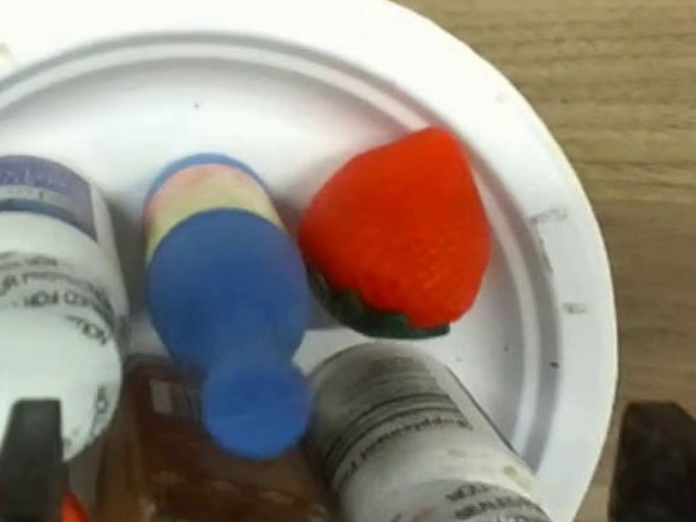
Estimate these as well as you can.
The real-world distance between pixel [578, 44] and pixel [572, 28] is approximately 4 mm.
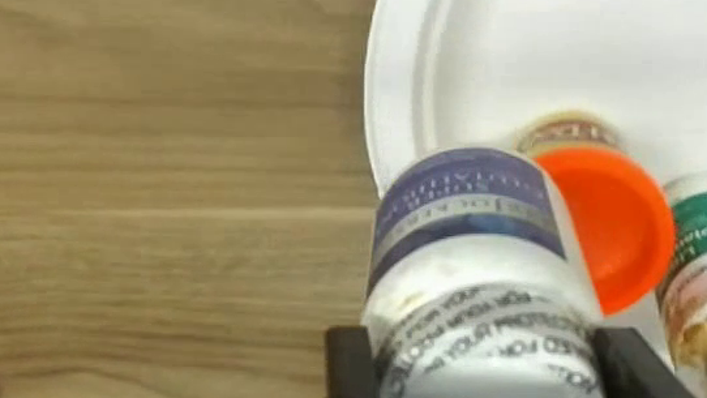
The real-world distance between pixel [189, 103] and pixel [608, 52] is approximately 137 mm.
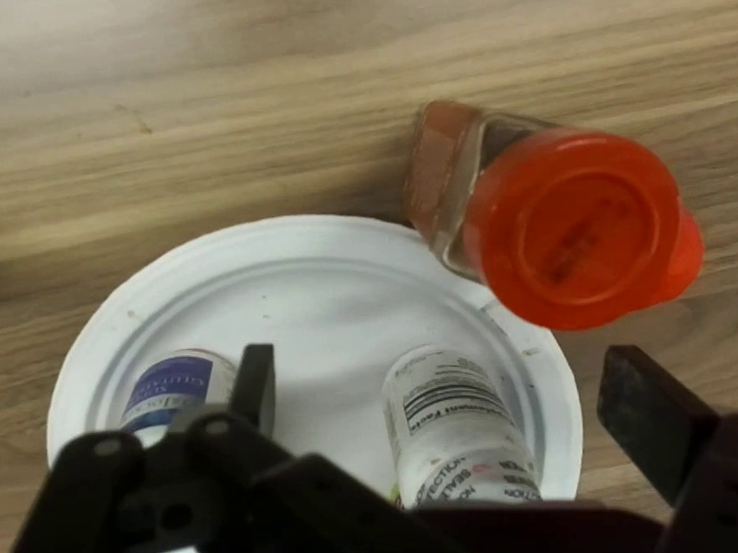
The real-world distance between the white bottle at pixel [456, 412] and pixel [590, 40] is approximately 140 mm.
